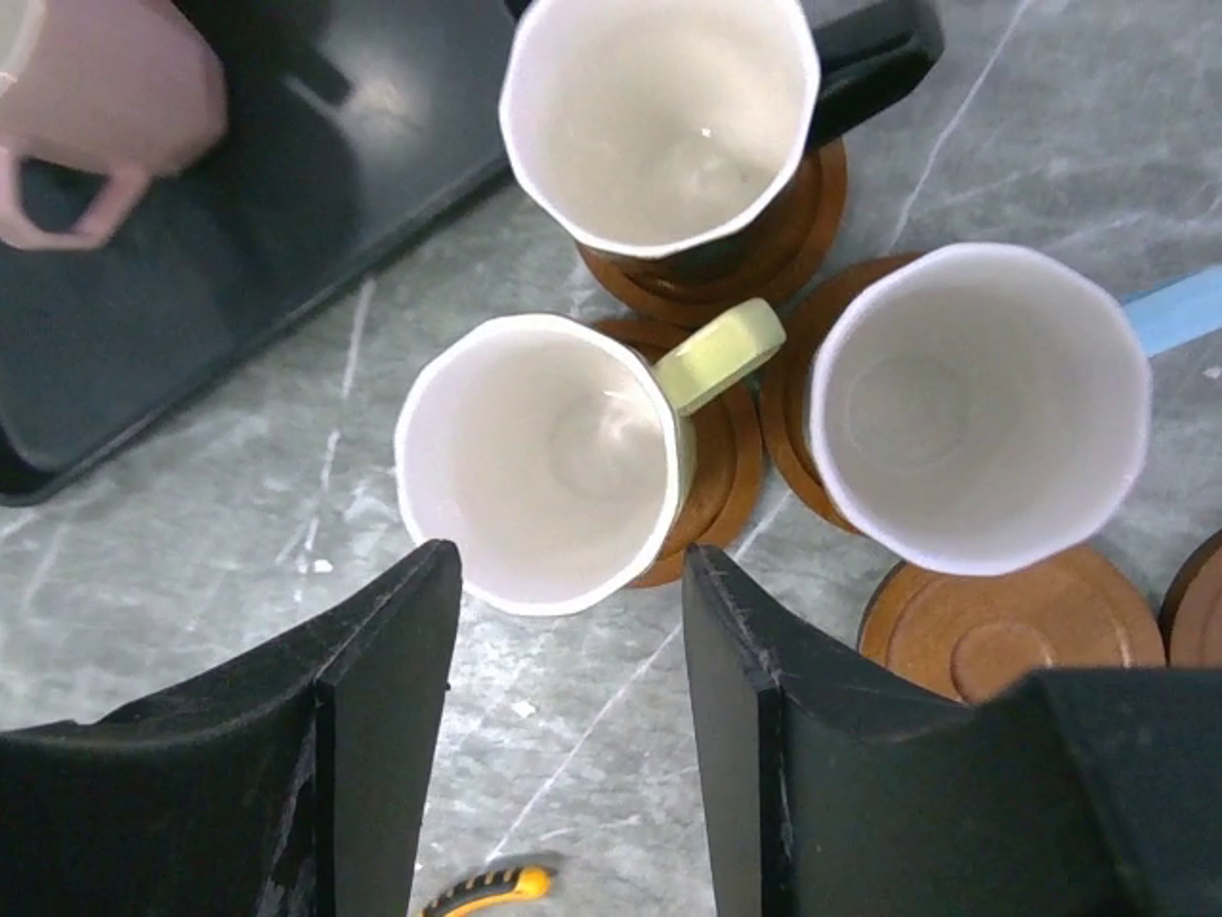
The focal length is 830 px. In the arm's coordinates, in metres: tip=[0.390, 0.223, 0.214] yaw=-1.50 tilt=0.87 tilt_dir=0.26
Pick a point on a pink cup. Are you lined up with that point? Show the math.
Pink cup: pixel (73, 85)
Spot straight below the gripper: (694, 491)
Gap right in the picture ≈ -0.201 m
Gap up in the picture ≈ 0.143 m
Picture right, in the arm's axes = (cos(yaw), sin(yaw)) = (cos(-1.50), sin(-1.50)) = (0.071, -0.997)
Picture up, in the arm's axes = (-sin(yaw), cos(yaw)) = (0.997, 0.071)
Move = gap right * picture right + gap up * picture up = -0.201 * (0.071, -0.997) + 0.143 * (0.997, 0.071) = (0.128, 0.211) m
New position = tip + move = (0.390, 0.223) + (0.128, 0.211) = (0.518, 0.434) m
Length of the move = sqrt(0.128^2 + 0.211^2) = 0.247 m
Lined up (within 0.02 m)? 0.247 >= 0.02, so no
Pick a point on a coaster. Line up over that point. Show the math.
Coaster: pixel (961, 631)
Spot straight below the gripper: (694, 491)
Gap right in the picture ≈ 0.102 m
Gap up in the picture ≈ -0.053 m
Picture right, in the arm's axes = (cos(yaw), sin(yaw)) = (cos(-1.50), sin(-1.50)) = (0.071, -0.997)
Picture up, in the arm's axes = (-sin(yaw), cos(yaw)) = (0.997, 0.071)
Move = gap right * picture right + gap up * picture up = 0.102 * (0.071, -0.997) + (-0.053) * (0.997, 0.071) = (-0.046, -0.105) m
New position = tip + move = (0.390, 0.223) + (-0.046, -0.105) = (0.344, 0.118) m
Length of the move = sqrt((-0.046)^2 + (-0.105)^2) = 0.115 m
Lined up before the move (within 0.02 m)? 0.115 >= 0.02, so no
